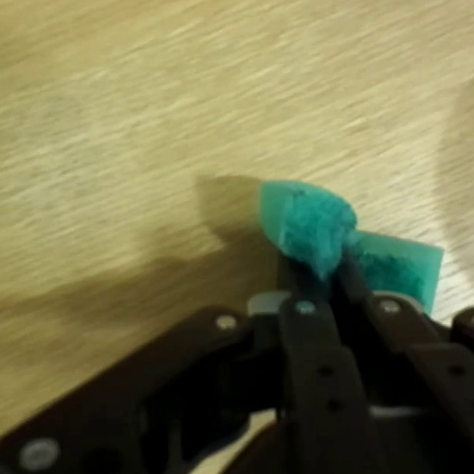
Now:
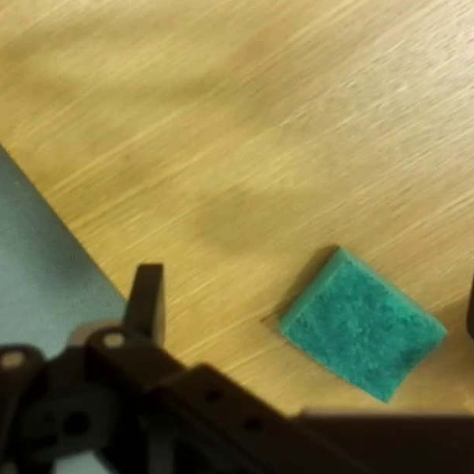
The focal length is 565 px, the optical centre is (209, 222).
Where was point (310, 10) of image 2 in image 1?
hidden
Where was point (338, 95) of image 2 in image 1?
hidden
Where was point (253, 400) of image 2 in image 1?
on the gripper
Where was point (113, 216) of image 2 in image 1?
out of view
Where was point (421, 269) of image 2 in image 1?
out of view
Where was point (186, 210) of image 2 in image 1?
out of view
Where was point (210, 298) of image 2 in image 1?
out of view
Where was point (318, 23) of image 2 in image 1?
hidden
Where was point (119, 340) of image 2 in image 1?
on the gripper
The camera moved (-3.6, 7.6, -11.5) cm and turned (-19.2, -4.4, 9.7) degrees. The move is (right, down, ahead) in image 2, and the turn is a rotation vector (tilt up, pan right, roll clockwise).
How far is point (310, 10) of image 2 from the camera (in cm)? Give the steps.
Match in image 1: hidden, so can't triangulate
Depth by eye ~ 29.1 cm
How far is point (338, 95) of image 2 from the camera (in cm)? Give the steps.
Match in image 1: hidden, so can't triangulate
Depth by eye ~ 30.6 cm
